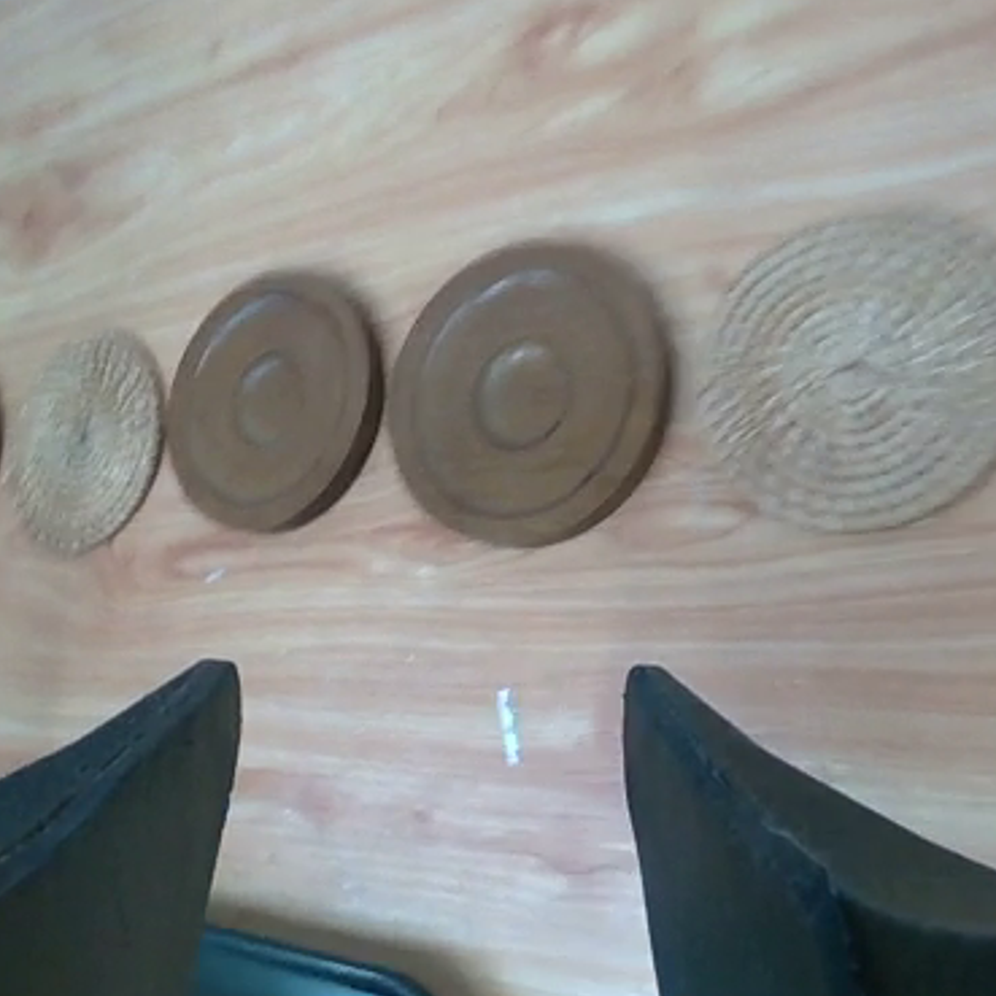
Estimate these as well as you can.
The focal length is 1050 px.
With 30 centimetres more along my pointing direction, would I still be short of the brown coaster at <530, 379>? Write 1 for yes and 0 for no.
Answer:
0
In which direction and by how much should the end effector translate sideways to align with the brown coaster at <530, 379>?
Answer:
2.7 centimetres right
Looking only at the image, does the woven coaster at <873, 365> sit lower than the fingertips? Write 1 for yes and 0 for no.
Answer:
0
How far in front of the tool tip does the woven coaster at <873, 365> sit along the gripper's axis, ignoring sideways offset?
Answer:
16.2 centimetres
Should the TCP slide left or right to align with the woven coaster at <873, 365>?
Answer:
right
